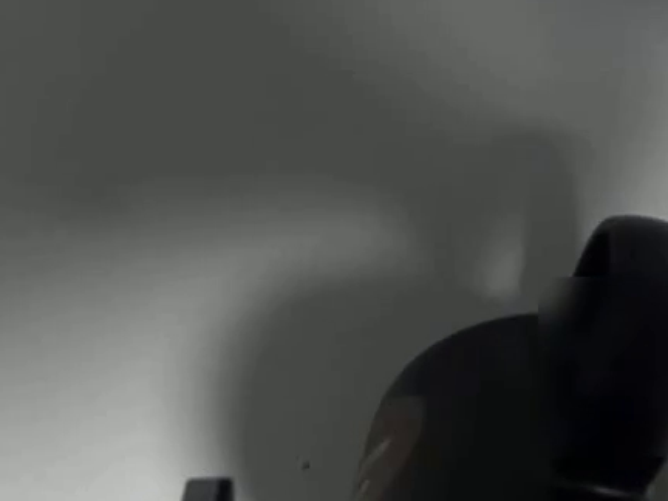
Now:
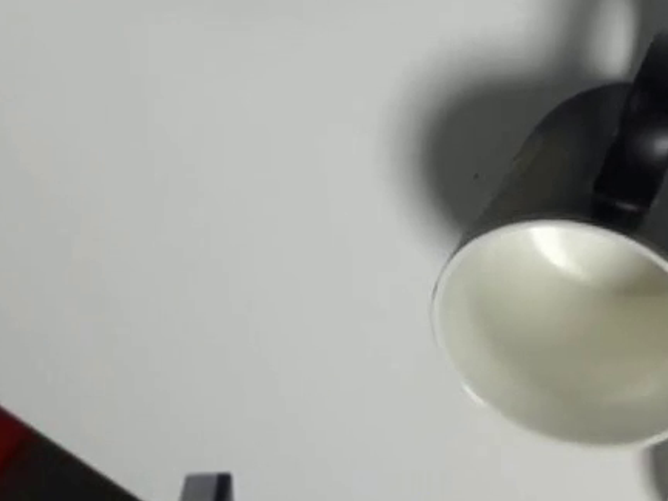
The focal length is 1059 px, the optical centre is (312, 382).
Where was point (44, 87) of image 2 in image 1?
out of view
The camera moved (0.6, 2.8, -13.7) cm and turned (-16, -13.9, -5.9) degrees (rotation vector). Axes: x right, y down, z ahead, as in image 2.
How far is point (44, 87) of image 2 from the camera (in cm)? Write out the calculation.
Same point in image 1: out of view, so can't triangulate
Depth by eye ≈ 47.9 cm
